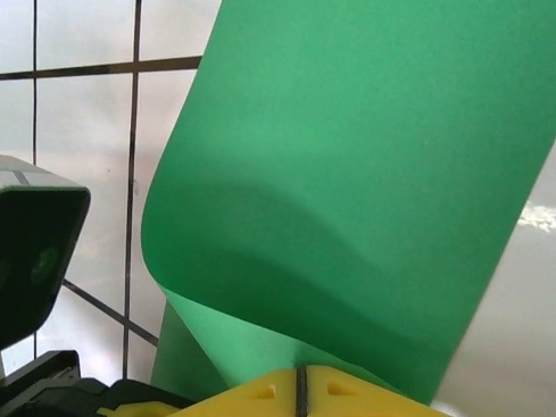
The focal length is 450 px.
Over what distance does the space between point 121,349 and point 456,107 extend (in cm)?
16.2

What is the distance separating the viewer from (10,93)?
0.26 meters

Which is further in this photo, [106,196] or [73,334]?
[73,334]

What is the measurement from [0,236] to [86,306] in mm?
124

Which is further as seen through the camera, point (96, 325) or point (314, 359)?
point (96, 325)

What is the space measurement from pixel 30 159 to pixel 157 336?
0.14 m

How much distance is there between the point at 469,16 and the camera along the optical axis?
86 mm

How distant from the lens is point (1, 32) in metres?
0.27

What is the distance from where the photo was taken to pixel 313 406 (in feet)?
0.23

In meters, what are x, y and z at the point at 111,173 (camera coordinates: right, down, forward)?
(-0.067, -0.014, 0.185)

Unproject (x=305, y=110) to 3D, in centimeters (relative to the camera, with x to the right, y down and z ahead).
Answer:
(0.7, -2.4, 11.1)

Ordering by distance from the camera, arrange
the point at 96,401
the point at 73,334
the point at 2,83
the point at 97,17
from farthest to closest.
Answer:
the point at 2,83, the point at 73,334, the point at 97,17, the point at 96,401

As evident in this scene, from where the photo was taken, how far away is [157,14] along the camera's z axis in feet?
0.52

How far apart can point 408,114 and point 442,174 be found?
15 mm

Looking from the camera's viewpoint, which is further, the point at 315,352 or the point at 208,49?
the point at 208,49

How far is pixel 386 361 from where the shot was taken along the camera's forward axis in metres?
0.10

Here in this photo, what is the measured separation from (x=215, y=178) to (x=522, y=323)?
86 millimetres

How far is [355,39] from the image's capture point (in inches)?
4.06

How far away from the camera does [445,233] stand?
0.09 metres

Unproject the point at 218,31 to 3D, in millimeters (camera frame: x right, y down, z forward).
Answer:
(-17, -52, 135)

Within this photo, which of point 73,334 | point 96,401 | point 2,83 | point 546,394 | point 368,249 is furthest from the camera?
point 2,83

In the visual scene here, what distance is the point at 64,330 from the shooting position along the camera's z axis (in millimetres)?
227

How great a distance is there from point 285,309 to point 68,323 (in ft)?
0.50
